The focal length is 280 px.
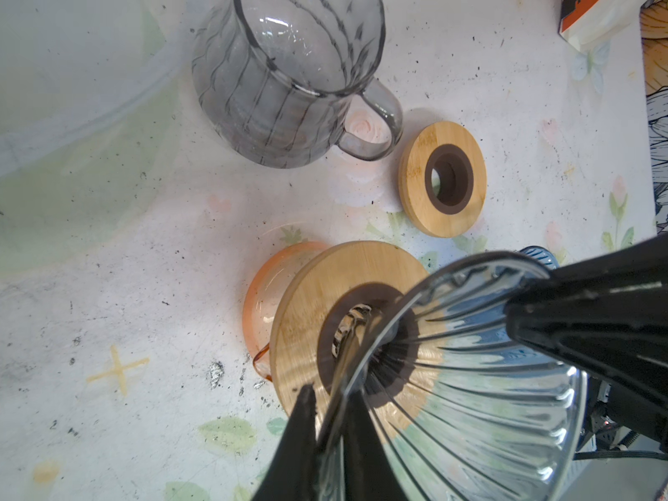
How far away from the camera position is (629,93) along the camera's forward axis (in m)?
0.449

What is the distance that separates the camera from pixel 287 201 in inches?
8.81

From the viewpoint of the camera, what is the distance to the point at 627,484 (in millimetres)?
503

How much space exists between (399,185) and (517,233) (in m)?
0.198

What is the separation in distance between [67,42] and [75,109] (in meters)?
0.037

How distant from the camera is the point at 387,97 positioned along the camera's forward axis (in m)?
0.159

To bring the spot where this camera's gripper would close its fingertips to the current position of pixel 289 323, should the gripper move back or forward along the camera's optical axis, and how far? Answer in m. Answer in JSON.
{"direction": "forward", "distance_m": 0.032}

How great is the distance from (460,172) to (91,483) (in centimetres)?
35.8

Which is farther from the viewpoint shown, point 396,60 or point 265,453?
point 396,60

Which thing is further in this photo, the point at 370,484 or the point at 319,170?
the point at 319,170

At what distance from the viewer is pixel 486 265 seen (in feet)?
0.319

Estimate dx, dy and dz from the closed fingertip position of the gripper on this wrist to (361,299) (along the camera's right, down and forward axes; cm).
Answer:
(1.5, -2.5, 4.5)

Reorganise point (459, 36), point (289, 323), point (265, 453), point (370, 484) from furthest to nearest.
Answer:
point (459, 36) > point (265, 453) > point (289, 323) > point (370, 484)

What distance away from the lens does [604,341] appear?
0.094 meters

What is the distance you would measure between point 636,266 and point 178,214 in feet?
0.743

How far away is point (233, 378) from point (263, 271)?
7.8 cm

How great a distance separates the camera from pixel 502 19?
31.7 cm

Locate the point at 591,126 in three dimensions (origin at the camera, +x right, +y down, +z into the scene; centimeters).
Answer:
(37.2, -16.8, 40.5)

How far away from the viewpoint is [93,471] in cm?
18.2

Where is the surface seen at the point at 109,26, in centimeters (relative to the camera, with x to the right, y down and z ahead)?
(-14.1, -13.1, 17.0)

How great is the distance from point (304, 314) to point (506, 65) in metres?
0.369

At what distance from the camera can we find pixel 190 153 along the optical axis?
0.193 m

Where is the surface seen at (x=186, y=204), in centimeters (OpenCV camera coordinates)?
(-10.3, -3.0, 19.4)

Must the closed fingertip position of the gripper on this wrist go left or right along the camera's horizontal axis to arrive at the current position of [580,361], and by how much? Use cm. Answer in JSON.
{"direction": "right", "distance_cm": 8.5}

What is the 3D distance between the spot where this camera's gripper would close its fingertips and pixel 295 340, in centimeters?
3.8

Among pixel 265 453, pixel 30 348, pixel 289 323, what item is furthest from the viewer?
pixel 265 453

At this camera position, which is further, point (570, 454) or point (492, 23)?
point (492, 23)
